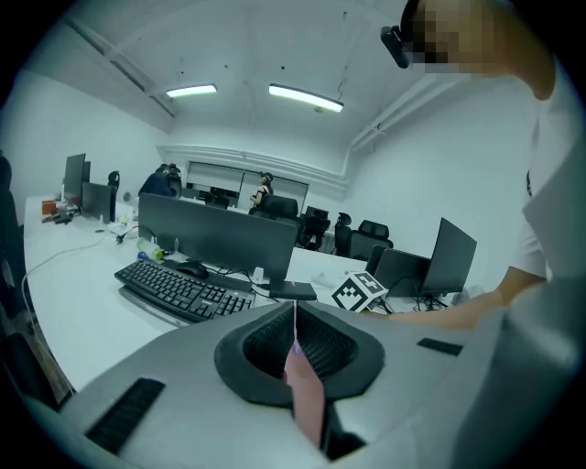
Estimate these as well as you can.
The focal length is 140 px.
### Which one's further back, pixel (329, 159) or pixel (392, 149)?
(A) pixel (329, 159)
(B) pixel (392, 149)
(A)

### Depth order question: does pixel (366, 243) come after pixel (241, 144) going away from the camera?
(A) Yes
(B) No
(B)

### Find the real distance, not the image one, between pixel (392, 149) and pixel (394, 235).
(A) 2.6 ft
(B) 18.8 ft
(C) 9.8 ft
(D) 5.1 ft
(D)

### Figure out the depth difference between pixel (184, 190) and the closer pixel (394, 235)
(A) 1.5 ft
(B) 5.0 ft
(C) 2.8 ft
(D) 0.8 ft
(B)

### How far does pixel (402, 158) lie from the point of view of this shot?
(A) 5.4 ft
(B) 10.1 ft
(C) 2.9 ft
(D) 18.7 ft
(A)

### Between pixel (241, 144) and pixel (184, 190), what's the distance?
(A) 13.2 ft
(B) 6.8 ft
(B)

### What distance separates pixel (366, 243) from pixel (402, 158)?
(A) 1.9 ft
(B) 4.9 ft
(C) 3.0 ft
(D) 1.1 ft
(B)

